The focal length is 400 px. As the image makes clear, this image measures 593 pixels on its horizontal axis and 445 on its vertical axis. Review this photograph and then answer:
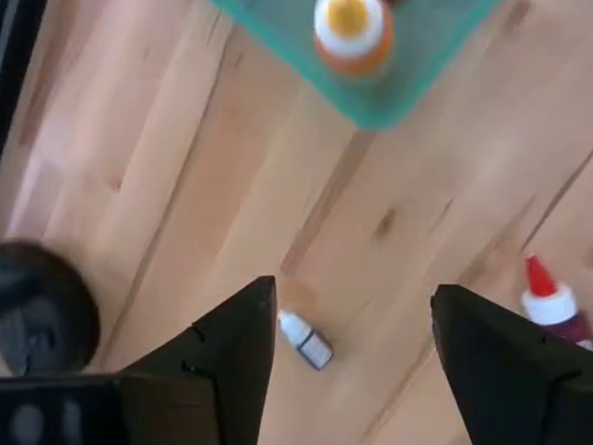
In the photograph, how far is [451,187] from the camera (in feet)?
0.824

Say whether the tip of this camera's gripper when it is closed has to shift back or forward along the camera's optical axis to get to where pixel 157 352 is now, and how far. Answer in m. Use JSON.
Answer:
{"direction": "back", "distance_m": 0.042}

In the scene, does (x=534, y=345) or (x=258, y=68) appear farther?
(x=258, y=68)

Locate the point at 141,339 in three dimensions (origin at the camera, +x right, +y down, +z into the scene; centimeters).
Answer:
(-12.5, 9.5, 33.1)

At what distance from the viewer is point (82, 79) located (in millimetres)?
295

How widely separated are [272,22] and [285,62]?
1.00 inches

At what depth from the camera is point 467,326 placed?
0.274 ft

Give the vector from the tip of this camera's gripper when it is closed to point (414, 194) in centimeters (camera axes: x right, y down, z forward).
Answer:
(6.0, -3.8, 14.9)

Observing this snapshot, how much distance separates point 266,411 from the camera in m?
0.319

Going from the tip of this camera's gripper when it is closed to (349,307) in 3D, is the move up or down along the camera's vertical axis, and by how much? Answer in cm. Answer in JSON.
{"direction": "down", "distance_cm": 4.0}

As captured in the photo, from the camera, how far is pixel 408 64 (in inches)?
9.52

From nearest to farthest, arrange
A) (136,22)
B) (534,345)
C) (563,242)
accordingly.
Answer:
(534,345) < (563,242) < (136,22)

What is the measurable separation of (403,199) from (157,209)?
0.584 ft

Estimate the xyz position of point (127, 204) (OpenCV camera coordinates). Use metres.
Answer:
(-0.126, -0.013, 0.308)

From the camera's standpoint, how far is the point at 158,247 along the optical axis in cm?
30.9

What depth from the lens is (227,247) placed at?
0.296m

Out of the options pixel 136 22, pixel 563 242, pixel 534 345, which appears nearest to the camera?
pixel 534 345

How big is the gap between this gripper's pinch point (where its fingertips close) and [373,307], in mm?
180

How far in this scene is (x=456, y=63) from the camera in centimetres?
23.6

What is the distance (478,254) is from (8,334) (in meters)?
0.357

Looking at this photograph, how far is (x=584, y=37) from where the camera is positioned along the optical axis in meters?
0.217

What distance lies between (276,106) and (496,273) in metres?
0.183

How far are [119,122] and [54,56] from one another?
0.065 metres

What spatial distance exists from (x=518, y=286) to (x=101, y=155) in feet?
1.010

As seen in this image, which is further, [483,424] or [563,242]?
[563,242]

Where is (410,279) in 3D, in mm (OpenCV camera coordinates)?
(79, 40, 270)
